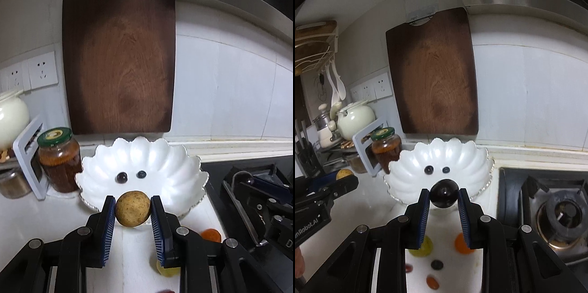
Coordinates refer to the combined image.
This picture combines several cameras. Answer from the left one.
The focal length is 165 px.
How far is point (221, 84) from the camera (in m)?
0.388
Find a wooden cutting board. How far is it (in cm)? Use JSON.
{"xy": [118, 62], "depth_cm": 33.1}
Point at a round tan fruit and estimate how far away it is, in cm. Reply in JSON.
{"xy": [132, 210], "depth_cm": 10.6}
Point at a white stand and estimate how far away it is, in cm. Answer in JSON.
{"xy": [28, 158], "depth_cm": 29.7}
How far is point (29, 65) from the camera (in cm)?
32.6
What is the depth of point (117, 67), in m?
0.338
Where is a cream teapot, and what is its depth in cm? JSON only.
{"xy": [0, 121], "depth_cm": 27.0}
